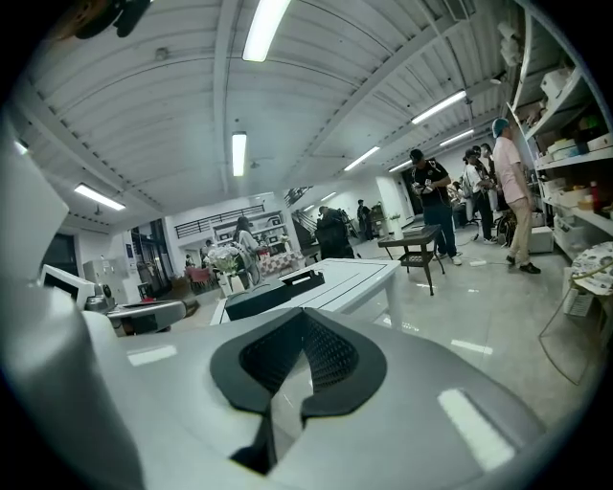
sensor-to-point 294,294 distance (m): 0.57
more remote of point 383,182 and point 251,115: point 383,182
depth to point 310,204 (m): 5.78
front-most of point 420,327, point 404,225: point 420,327
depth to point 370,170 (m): 4.83
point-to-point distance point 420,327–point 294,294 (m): 1.22
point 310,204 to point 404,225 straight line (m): 3.91
